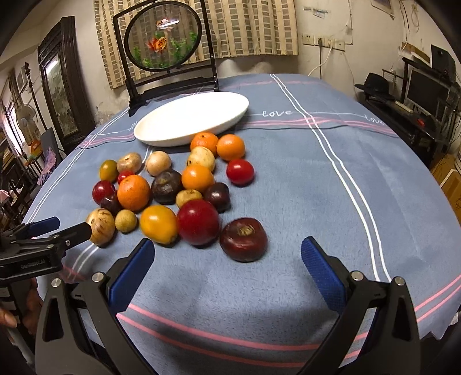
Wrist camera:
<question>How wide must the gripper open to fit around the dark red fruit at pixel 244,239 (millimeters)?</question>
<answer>38 mm</answer>
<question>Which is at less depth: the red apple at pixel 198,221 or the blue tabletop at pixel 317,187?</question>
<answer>The red apple</answer>
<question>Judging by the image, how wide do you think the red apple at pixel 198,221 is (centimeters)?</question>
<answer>3.7 cm</answer>
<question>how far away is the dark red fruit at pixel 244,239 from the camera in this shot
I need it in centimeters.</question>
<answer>13.7 cm</answer>
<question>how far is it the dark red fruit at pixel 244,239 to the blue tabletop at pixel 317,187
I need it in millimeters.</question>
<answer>112 mm</answer>
